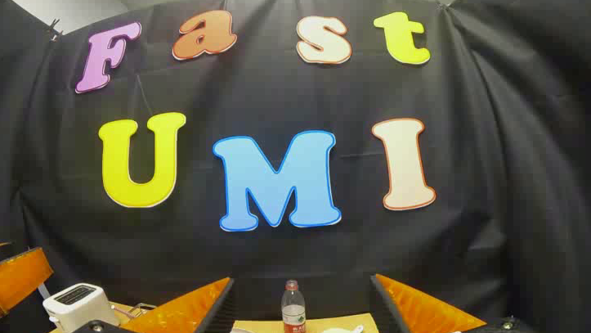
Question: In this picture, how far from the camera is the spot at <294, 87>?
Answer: 70.7 centimetres

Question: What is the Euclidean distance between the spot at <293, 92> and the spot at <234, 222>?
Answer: 43.6 centimetres

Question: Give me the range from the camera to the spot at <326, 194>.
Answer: 69.6 centimetres

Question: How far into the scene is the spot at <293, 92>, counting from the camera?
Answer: 70.6 centimetres

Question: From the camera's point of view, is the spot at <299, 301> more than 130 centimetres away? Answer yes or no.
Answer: No

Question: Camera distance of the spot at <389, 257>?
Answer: 68.0 centimetres

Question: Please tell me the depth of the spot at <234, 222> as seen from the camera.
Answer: 68.6 centimetres

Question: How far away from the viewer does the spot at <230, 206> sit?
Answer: 68.6 centimetres

